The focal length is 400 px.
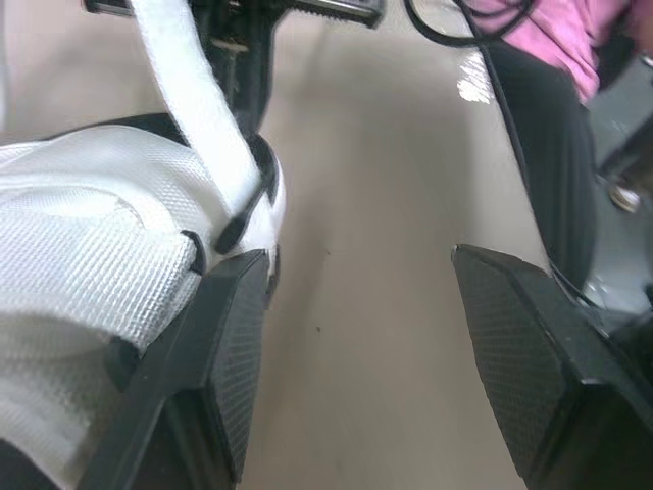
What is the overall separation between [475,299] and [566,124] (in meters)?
0.590

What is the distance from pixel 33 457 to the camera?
6.1cm

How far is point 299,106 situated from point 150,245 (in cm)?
18.3

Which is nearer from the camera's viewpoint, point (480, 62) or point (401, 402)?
point (401, 402)

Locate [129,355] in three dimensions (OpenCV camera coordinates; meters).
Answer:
(-0.032, 0.018, 0.064)

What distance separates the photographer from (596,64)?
911 mm

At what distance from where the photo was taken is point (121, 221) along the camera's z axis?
80 mm

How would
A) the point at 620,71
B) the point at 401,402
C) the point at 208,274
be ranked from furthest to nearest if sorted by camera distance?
the point at 620,71
the point at 401,402
the point at 208,274

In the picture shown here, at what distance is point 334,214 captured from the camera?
190 mm

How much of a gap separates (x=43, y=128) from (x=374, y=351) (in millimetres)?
176

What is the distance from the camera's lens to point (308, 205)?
19.1 centimetres

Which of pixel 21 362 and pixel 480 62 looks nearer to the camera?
pixel 21 362

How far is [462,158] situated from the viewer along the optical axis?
24.0 cm

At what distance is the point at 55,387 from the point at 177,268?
0.086 ft

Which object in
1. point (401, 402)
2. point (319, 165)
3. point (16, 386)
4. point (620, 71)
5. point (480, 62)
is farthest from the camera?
point (620, 71)

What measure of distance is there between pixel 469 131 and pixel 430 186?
0.230 ft

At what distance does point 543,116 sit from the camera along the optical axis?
0.576m

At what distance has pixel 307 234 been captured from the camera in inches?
7.06

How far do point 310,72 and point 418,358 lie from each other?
196mm

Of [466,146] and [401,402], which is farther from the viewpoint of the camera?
[466,146]

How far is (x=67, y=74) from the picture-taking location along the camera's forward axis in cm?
21.0

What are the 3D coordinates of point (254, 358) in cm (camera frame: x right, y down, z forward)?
(-1.5, 2.4, 8.2)

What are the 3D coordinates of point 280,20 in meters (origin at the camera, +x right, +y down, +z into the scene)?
(-0.019, -0.088, 0.160)
